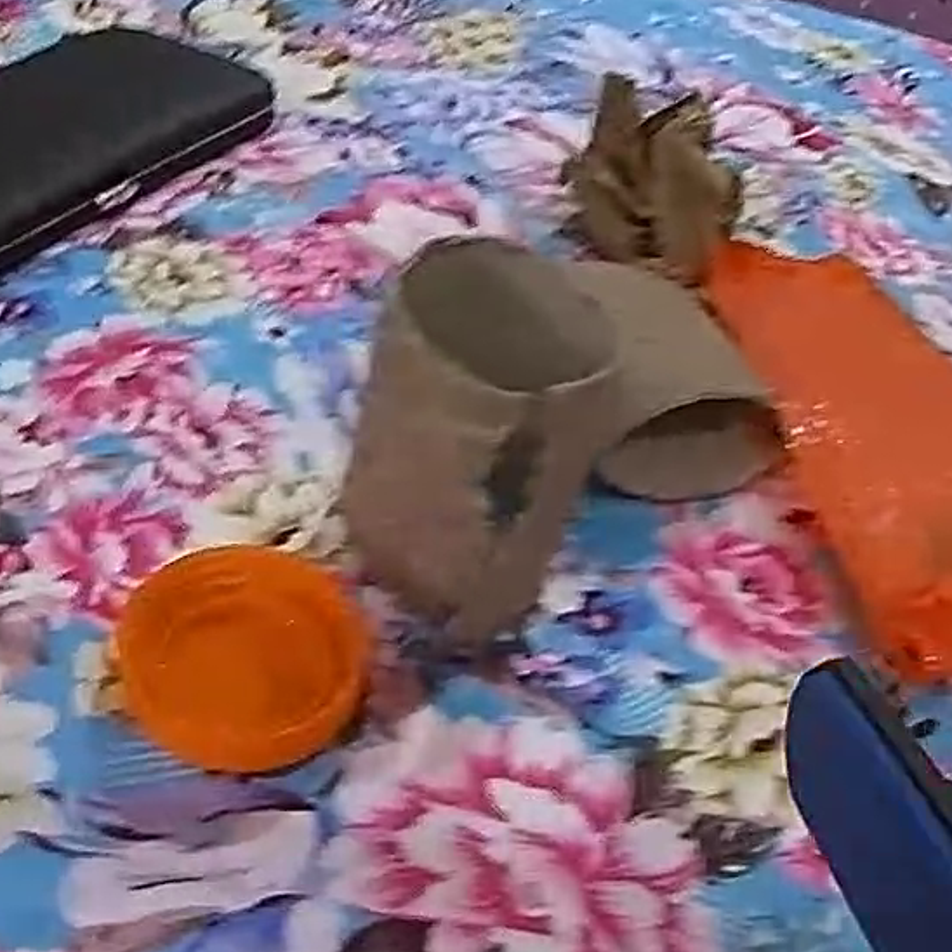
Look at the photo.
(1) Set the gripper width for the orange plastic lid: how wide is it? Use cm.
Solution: 4.3
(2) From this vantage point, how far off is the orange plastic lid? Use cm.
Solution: 17.0
